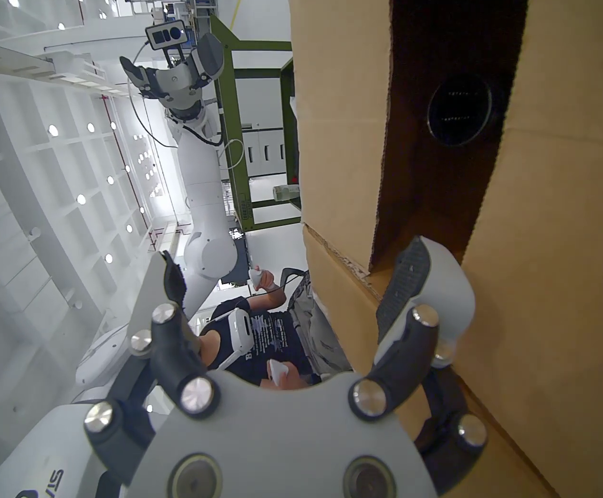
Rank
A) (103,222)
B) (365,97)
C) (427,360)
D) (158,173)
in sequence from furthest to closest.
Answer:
(158,173)
(103,222)
(365,97)
(427,360)

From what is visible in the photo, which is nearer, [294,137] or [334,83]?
[334,83]

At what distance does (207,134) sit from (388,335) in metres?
0.536

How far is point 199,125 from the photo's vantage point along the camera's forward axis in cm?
44.3

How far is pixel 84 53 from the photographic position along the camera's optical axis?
384.2 cm

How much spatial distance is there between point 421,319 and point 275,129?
191.7 cm

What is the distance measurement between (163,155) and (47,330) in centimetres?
478.2

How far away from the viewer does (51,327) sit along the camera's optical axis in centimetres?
359.3

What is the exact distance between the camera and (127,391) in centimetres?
6.7

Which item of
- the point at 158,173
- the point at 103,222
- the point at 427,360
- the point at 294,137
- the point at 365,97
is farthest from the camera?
the point at 158,173

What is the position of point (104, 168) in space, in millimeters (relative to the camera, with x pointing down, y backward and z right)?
(-2061, -5332, -5084)

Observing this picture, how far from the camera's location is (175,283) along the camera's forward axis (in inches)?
3.93

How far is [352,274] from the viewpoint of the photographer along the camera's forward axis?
0.196 meters

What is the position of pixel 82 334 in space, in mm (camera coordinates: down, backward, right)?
(1724, -4184, -4388)

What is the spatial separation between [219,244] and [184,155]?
201 millimetres

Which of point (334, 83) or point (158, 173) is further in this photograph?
point (158, 173)

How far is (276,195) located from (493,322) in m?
1.130

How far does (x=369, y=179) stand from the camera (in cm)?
14.7

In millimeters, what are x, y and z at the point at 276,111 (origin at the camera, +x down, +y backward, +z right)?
(-1012, -1618, -192)

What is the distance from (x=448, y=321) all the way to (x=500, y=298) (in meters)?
0.032

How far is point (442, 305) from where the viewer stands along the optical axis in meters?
0.079

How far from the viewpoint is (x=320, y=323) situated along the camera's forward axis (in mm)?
767

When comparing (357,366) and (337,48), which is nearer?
(337,48)
